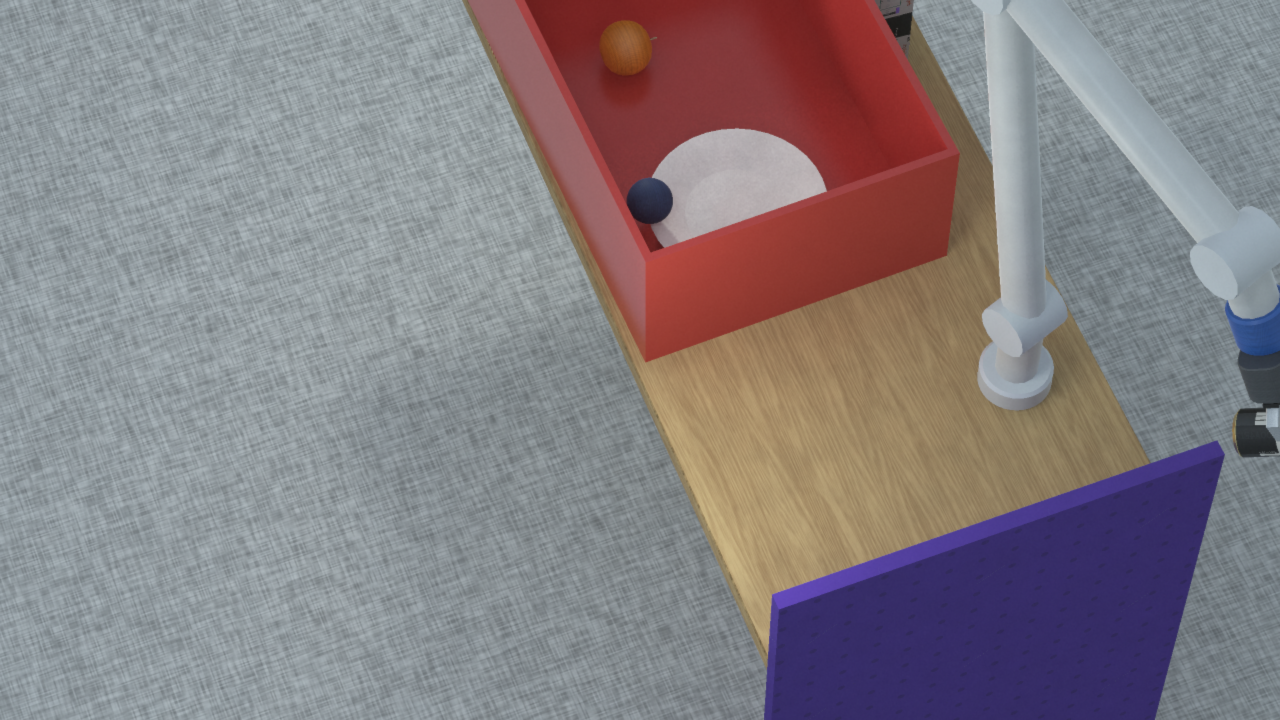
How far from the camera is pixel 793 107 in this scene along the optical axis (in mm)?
4725

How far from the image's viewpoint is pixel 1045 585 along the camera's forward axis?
14.241ft

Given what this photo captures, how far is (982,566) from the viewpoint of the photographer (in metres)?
4.23

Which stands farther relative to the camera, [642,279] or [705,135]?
[705,135]

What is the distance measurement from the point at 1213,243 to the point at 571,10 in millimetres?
1217

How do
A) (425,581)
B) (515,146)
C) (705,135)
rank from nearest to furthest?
(705,135) < (425,581) < (515,146)

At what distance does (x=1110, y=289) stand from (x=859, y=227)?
979 millimetres

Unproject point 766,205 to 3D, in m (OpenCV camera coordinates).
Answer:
(0.156, -0.190, 4.642)

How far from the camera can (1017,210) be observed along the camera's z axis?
421.4 cm

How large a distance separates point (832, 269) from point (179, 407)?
45.30 inches

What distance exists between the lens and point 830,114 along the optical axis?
4.72 meters

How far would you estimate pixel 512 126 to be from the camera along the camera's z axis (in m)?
5.51

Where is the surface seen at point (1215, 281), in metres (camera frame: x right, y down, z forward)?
(0.591, -0.081, 3.869)

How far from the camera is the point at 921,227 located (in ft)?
14.87

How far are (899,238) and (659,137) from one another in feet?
1.18

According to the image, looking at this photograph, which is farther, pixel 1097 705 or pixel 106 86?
pixel 106 86

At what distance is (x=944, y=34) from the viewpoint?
5596 mm

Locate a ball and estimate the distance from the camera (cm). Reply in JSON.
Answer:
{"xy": [650, 200], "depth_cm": 455.9}
